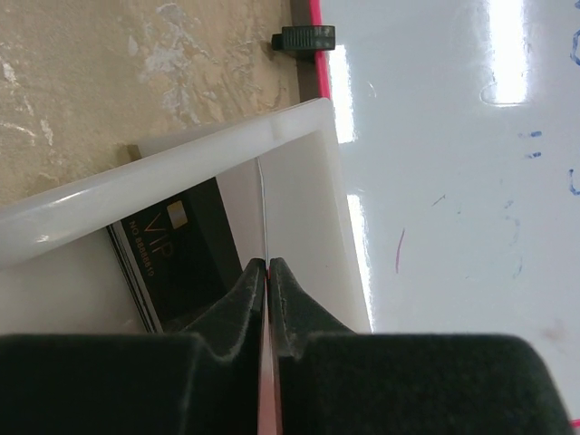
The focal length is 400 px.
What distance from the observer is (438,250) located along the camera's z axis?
0.264 meters

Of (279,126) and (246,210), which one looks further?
(246,210)

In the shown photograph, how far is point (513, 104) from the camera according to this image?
25.7cm

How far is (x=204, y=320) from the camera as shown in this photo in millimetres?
85

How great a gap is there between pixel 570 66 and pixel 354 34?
0.466 feet

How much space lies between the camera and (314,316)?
3.49 inches

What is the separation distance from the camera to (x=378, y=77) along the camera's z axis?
244mm

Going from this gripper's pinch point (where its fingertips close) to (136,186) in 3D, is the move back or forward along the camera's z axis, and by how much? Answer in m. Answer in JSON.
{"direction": "back", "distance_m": 0.061}

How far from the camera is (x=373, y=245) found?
0.845 feet

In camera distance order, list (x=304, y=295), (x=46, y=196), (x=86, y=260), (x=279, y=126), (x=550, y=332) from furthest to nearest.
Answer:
(x=550, y=332) → (x=86, y=260) → (x=279, y=126) → (x=304, y=295) → (x=46, y=196)

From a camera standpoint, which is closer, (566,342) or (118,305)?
(118,305)

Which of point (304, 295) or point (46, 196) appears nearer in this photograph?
point (46, 196)

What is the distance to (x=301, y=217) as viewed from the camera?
0.502 ft

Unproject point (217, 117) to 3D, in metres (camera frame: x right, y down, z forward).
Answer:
(-0.039, -0.053, 0.208)

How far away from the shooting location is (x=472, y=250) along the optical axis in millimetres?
267

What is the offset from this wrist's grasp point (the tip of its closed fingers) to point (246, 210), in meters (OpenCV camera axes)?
(-0.008, -0.020, 0.005)

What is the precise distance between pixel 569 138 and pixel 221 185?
24.1 centimetres

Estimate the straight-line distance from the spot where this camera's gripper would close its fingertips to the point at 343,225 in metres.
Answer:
0.034

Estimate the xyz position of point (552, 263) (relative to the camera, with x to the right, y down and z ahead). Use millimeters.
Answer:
(179, 31, 275)

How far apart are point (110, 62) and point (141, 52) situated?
1.7cm

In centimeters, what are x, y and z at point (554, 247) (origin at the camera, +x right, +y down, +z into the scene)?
(17.9, 2.1, 27.4)

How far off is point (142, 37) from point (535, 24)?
0.236 meters

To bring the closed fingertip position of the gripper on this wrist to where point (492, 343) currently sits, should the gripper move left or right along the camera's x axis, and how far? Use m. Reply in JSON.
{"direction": "right", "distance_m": 0.026}

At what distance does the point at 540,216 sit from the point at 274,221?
0.209 m

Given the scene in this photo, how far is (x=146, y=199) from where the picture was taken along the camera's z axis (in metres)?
0.090

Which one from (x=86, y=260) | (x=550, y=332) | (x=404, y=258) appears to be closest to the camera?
(x=86, y=260)

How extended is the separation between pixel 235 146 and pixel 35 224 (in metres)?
0.056
